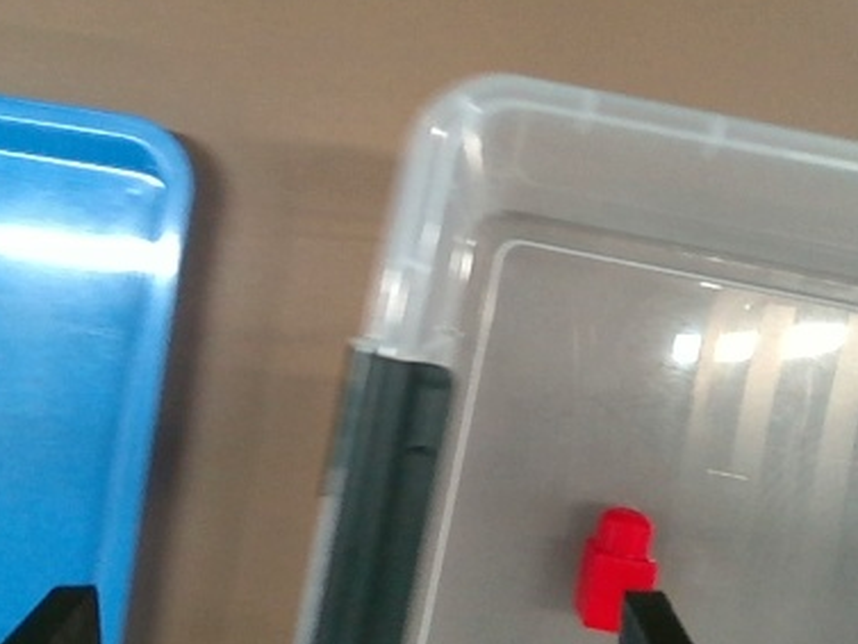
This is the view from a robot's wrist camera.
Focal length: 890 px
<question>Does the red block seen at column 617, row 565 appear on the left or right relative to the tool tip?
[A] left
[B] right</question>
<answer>[B] right</answer>
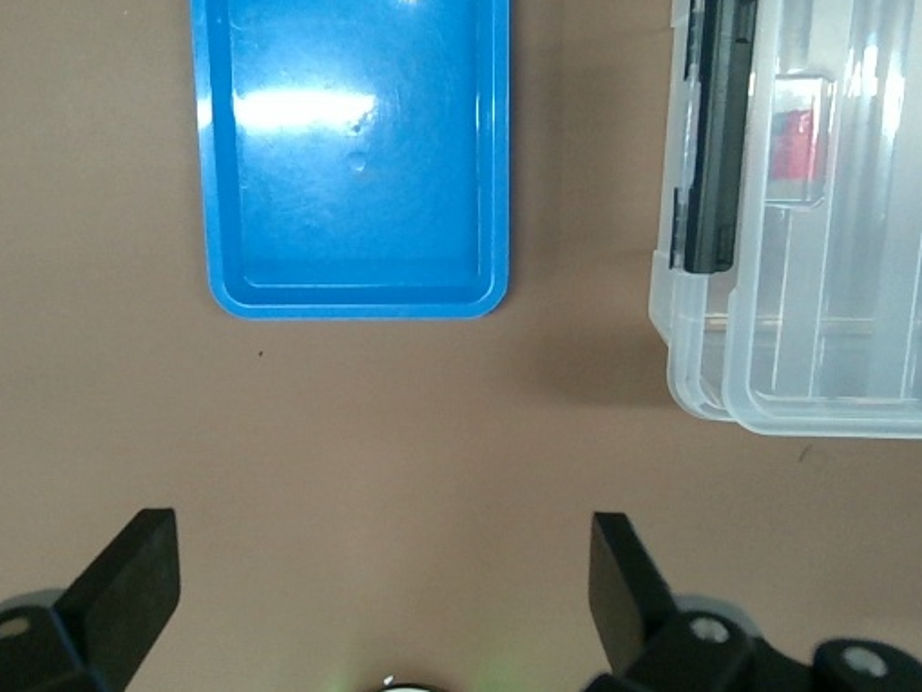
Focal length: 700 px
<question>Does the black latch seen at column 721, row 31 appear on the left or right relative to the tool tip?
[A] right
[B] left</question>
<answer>[A] right</answer>
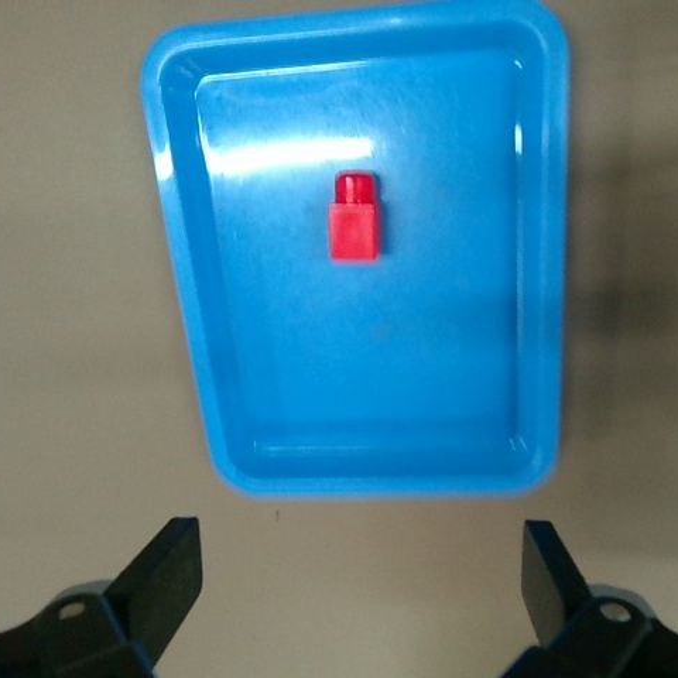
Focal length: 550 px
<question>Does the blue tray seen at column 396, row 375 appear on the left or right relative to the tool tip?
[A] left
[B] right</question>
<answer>[B] right</answer>
